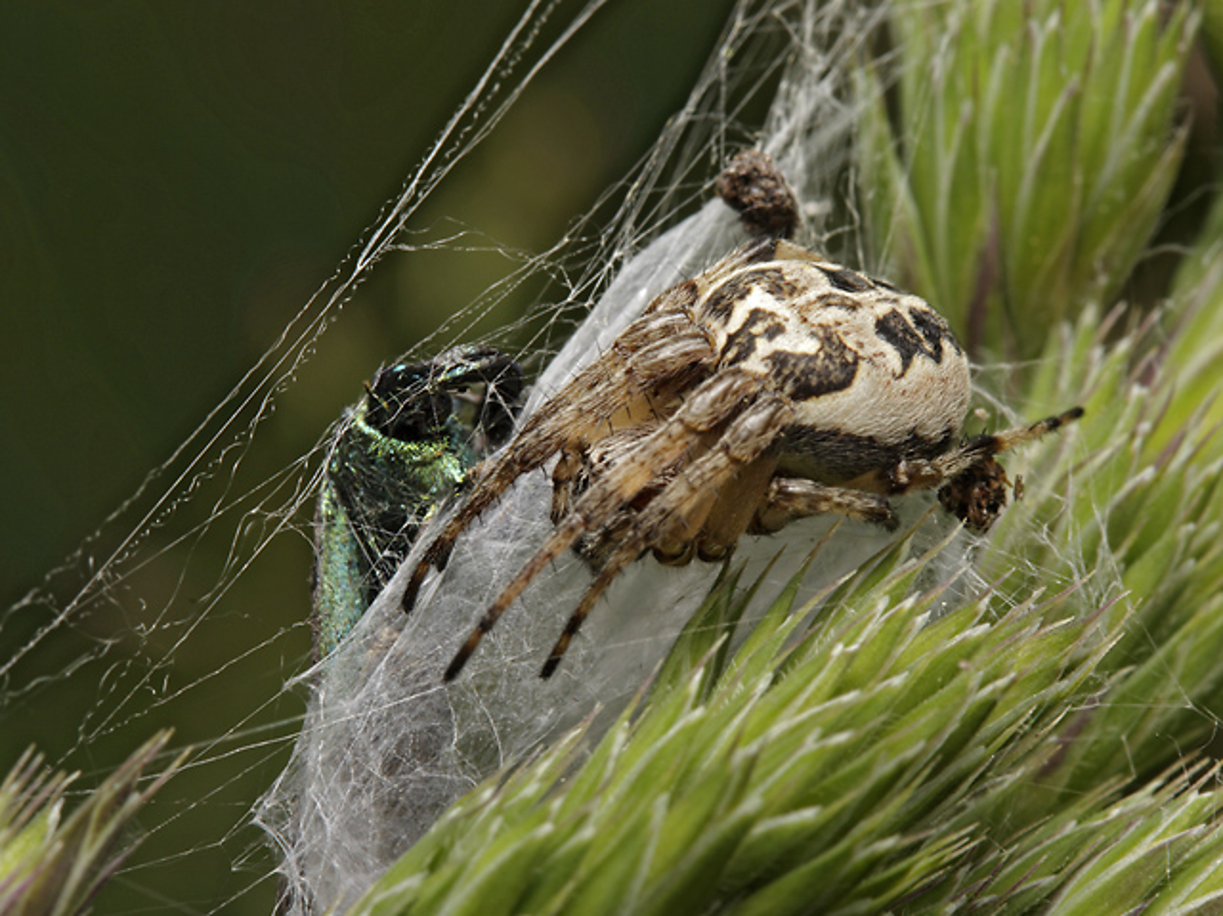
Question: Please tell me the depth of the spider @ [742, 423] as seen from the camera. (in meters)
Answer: Approx. 0.039 m

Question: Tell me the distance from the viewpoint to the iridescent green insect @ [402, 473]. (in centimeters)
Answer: Approx. 4.4 cm

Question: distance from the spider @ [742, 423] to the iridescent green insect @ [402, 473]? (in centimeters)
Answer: Approx. 1.1 cm

